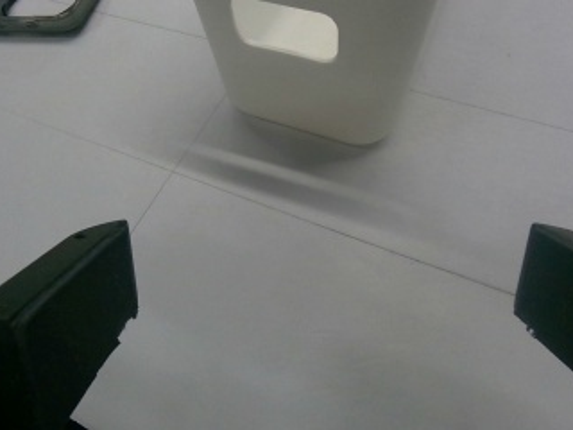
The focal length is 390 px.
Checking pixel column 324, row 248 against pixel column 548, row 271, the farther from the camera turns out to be pixel column 324, row 248.
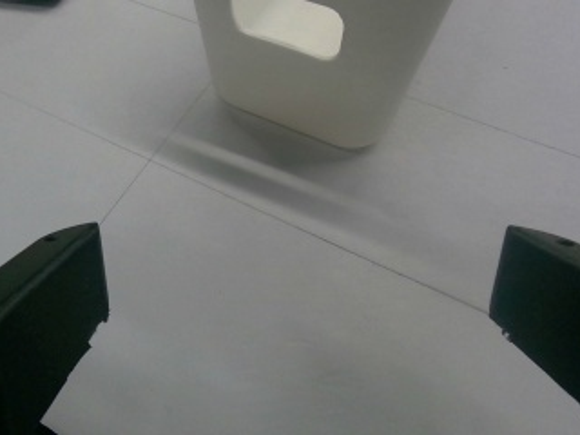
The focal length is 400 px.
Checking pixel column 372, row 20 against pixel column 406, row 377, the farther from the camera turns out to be pixel column 406, row 377.
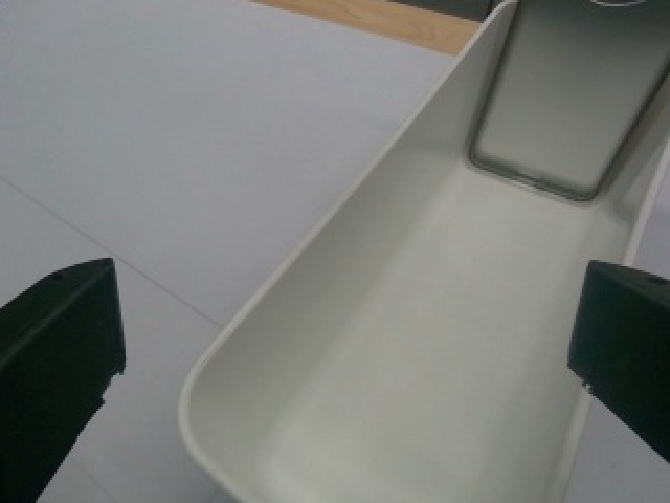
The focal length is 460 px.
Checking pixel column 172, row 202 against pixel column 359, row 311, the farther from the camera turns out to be pixel column 172, row 202.
